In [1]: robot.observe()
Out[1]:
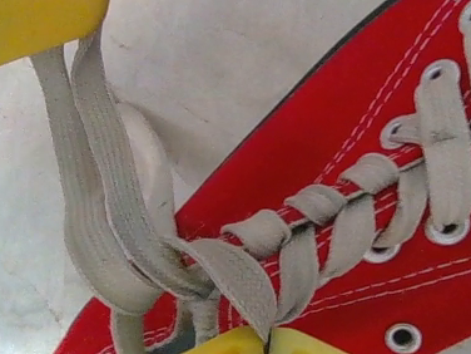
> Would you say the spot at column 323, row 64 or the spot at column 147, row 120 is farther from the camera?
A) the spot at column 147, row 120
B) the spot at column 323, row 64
A
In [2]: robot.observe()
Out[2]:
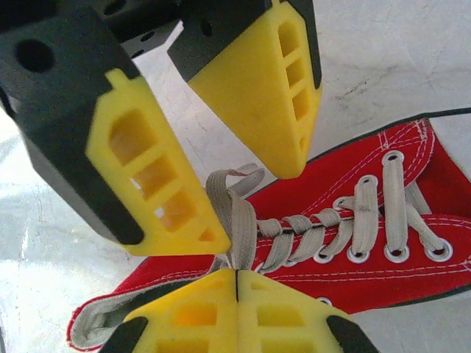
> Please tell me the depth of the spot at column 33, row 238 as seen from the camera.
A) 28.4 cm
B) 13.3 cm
A
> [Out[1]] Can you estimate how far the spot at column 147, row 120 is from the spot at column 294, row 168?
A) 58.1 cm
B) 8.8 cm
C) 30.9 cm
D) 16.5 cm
B
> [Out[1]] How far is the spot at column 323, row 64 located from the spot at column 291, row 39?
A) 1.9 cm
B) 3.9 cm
B
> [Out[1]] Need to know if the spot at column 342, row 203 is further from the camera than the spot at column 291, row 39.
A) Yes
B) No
B
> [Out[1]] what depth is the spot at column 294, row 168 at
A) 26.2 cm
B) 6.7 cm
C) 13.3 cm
C
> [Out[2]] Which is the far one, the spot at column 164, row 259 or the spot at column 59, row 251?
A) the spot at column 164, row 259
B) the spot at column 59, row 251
B
